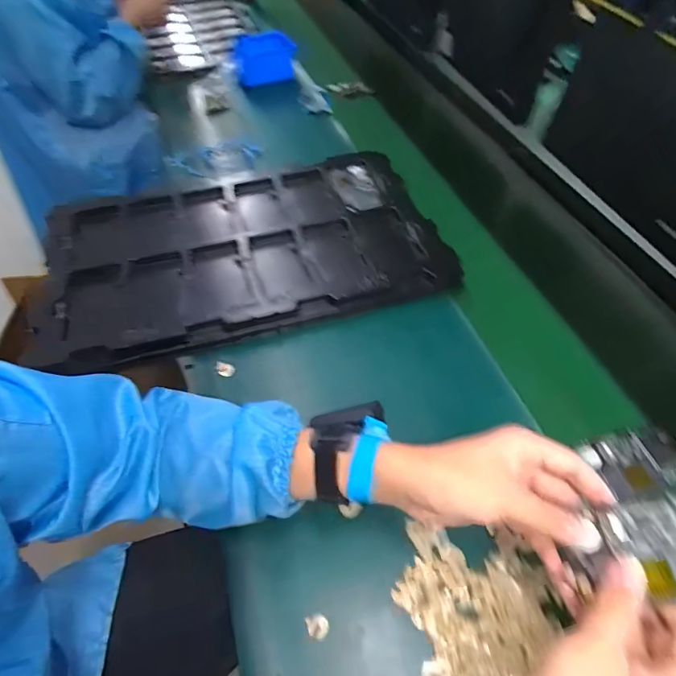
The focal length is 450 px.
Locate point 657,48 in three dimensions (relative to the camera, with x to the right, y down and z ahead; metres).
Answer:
(0.394, -0.357, 0.560)

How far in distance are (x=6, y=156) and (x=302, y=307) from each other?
77.1 cm

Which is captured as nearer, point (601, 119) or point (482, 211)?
point (601, 119)

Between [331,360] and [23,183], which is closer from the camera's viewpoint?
[331,360]

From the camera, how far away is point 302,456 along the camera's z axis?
37.0cm

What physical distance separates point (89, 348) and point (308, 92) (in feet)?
2.049

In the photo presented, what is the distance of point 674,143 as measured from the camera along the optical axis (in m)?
0.589

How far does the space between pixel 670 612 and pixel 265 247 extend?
1.834 feet

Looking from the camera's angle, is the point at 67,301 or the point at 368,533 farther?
the point at 67,301

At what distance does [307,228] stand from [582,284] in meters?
0.557

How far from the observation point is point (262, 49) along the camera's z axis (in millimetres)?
858

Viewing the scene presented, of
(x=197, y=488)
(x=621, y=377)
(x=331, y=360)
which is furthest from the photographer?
(x=621, y=377)

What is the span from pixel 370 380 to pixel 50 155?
79.8cm

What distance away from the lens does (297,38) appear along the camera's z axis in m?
1.173

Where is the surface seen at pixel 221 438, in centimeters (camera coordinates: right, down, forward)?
(-9.7, 8.4, 38.0)

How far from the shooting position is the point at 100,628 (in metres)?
0.472

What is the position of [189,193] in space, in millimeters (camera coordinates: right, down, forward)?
(-220, -214, 673)

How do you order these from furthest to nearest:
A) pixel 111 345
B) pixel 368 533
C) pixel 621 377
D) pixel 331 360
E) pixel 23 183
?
pixel 23 183, pixel 621 377, pixel 331 360, pixel 111 345, pixel 368 533

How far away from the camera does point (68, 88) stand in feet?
2.579

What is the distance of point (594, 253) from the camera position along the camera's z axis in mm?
830

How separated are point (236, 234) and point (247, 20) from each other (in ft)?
2.279

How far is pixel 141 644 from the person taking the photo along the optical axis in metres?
0.519

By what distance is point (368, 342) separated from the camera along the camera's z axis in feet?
1.976
